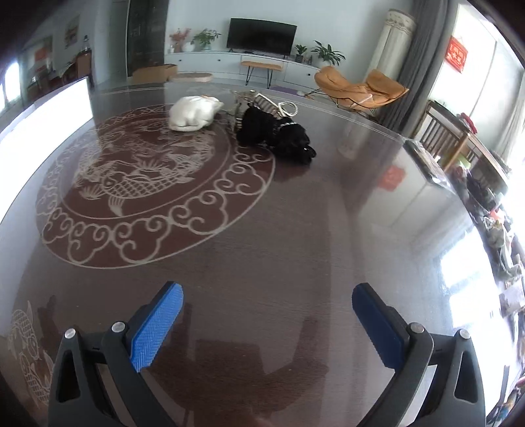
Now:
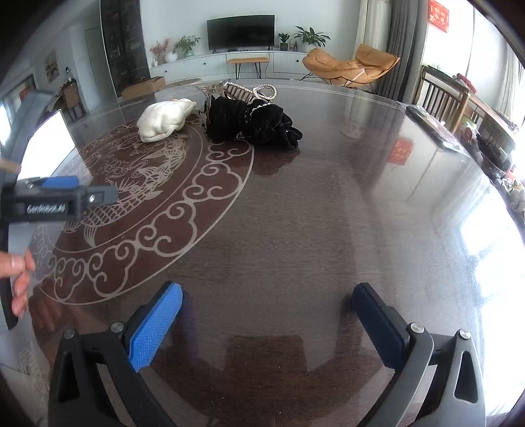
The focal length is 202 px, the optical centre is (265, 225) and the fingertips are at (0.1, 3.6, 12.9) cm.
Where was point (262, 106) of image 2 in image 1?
[289, 124]
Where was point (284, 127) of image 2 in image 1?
[304, 146]
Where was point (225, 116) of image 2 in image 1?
[258, 126]
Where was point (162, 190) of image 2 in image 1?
[194, 178]
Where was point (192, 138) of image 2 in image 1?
[219, 136]
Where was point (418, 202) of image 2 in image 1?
[400, 229]
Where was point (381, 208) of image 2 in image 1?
[365, 228]
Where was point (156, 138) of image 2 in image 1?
[186, 129]
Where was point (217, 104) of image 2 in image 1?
[251, 112]
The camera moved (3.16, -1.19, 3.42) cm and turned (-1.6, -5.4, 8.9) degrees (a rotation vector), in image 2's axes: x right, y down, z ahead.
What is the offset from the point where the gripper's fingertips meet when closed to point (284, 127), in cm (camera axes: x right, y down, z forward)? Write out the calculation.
Same point in image 1: (304, 146)
Lens distortion: small
Corrected for the turn = (304, 146) rotated by (1.6, 5.4, -8.9) degrees = (311, 131)
Shift in x = 311 - 284 = 27 px
Pixels from centre = 311 - 265 = 46 px
Depth = (focal length × move right - pixels from centre × move ahead) / shift = (202 × 3.16 - 46 × 3.42) / 27 = (638.32 - 157.32) / 27 = 481 / 27 = 17.8 cm
Right of the camera ≈ 1.9 cm
Down from the camera ≈ -9.4 cm
From the fingertips = (right, down, depth) - fingertips = (1.9, -9.4, 17.8) - (0.1, 3.6, 12.9) = (1.8, -13.0, 4.9) cm
Between the fingers? no
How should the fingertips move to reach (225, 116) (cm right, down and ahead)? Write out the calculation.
Same point in image 1: (258, 126)
Lens distortion: too large to triangulate
Depth by eye ≈ 17.8 cm
Right of the camera ≈ -4.0 cm
Down from the camera ≈ -10.9 cm
From the fingertips = (right, down, depth) - fingertips = (-4.0, -10.9, 17.8) - (0.1, 3.6, 12.9) = (-4.1, -14.5, 4.9) cm
Between the fingers? no
